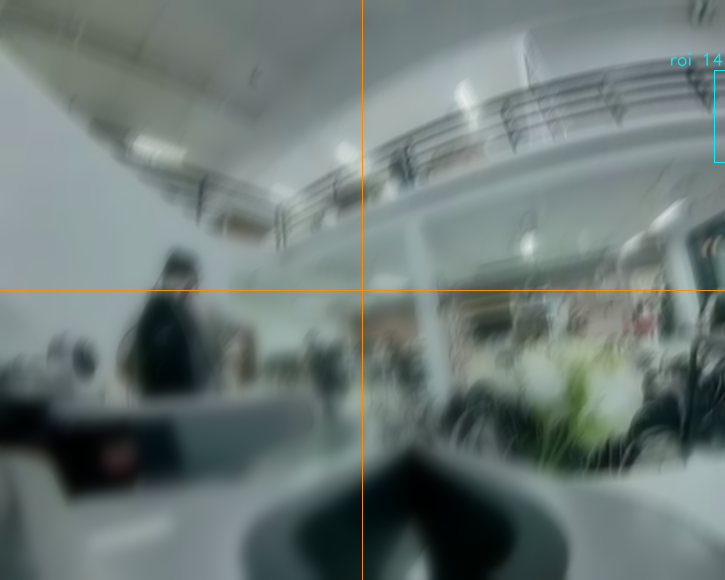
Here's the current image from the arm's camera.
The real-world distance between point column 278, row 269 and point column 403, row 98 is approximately 3.9 metres.
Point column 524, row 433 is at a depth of 1.6 metres.
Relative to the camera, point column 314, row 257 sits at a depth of 4.0 metres.
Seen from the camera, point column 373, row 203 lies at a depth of 3.3 metres.
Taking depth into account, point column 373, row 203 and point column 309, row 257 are 1.4 metres apart.
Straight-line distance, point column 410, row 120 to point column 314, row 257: 3.7 metres.
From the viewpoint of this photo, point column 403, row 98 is 4.6 metres away.
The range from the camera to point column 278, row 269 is 4.6 metres.
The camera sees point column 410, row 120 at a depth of 5.1 metres.
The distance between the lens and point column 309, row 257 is 4.1 metres.
